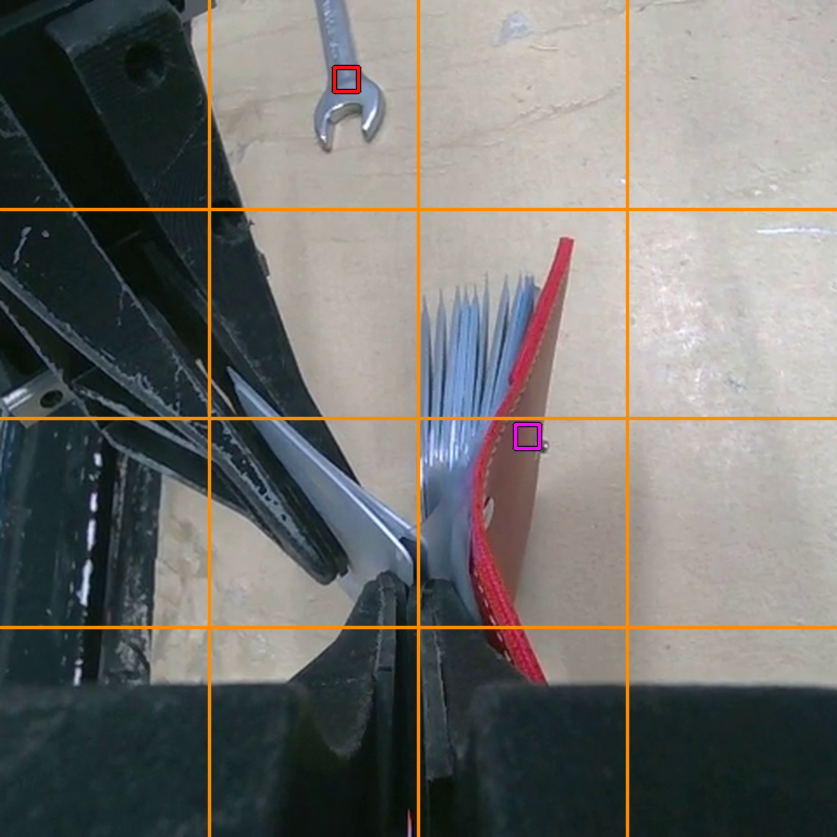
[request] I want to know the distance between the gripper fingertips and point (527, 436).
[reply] Approximately 1.8 inches.
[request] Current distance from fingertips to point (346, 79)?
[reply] About 11.4 inches.
